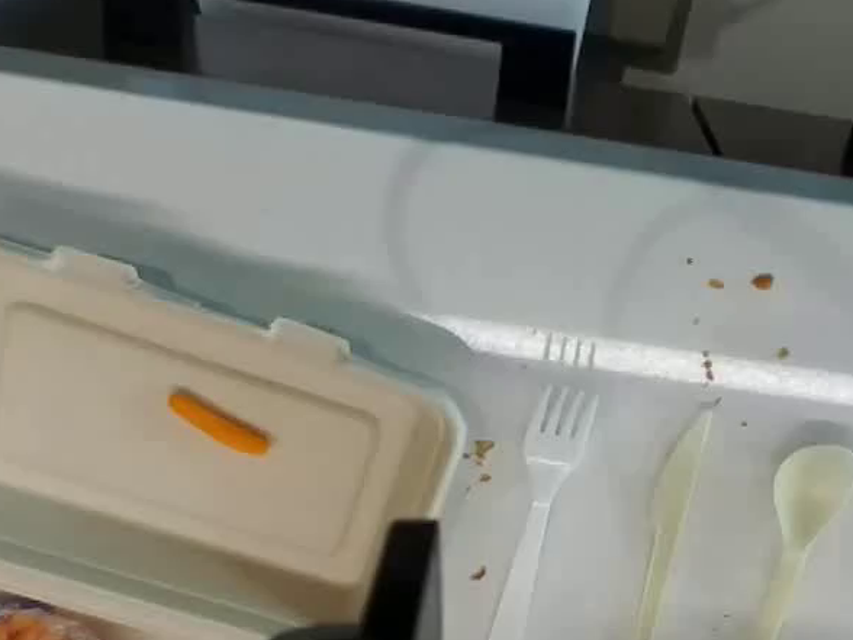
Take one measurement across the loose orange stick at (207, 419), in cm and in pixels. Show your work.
Actual span ≈ 4.7 cm
Opposite edges: (167, 397), (267, 451)
Span in the image = √((267 - 167)² + (451 - 397)²) = 114 px
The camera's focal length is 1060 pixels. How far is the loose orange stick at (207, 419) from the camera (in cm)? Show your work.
Depth = focal length × actual span / span in the image = 1060 × 4.7 / 114 = 43.7 cm
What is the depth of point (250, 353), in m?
0.449
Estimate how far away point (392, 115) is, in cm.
41.2
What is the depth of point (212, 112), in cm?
40.0
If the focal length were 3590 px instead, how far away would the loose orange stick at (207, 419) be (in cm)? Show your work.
Depth = focal length × actual span / span in the image = 3590 × 4.7 / 114 = 148.0 cm
